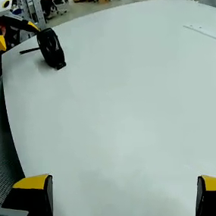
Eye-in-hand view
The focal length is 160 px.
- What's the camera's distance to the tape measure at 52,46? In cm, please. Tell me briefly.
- Approximately 34.7 cm.
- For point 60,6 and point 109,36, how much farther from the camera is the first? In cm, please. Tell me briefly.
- Point 60,6 is 316.2 cm farther back.
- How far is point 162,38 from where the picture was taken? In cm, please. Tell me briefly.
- About 36.9 cm from the camera.
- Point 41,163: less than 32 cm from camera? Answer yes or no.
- yes
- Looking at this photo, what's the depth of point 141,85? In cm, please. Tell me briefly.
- The camera is 26.4 cm from point 141,85.
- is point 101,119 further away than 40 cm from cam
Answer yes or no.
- no
